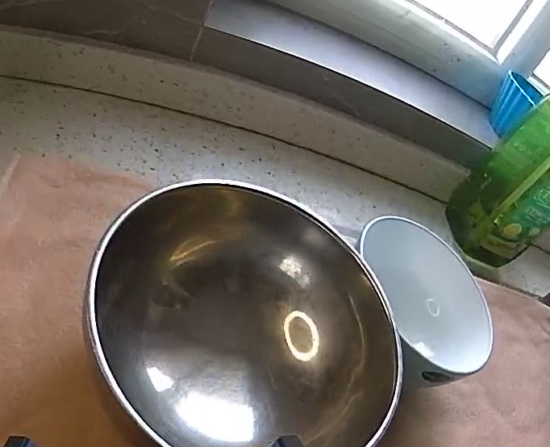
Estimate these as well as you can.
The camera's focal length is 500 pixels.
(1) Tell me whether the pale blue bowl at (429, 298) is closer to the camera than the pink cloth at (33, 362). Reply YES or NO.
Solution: NO
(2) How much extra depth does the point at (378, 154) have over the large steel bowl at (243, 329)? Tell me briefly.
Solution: Something like 10.6 in.
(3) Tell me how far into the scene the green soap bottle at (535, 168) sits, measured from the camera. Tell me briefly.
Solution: Roughly 17.2 in from the viewpoint.
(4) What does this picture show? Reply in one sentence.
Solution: A large shiny metal bowl and a smaller pale bowl sit on a pinkish-brown cloth on a speckled counter, near a green bottle and a window.
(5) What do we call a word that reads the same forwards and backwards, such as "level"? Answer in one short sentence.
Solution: It is called a palindrome.
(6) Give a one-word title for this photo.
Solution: Bowls
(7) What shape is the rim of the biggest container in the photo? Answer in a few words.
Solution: Round, like a circle
